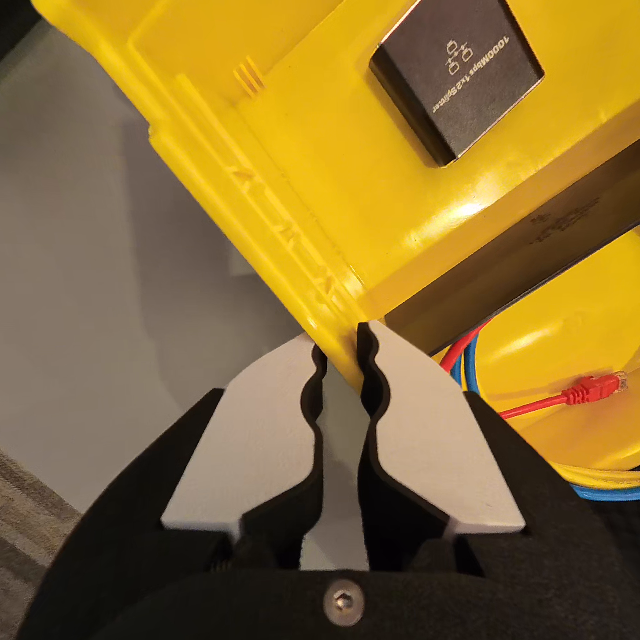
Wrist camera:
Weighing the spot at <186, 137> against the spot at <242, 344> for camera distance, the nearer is the spot at <186, 137>.
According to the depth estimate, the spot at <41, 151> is 20.2 centimeters from the camera.
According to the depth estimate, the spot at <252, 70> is 16.6 centimeters from the camera.
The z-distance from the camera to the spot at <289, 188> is 18.0 centimeters.
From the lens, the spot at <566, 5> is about 16.2 centimeters away.
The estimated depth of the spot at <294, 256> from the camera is 12.8 centimeters.
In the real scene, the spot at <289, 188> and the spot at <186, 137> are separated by 7.6 centimeters, point to point.
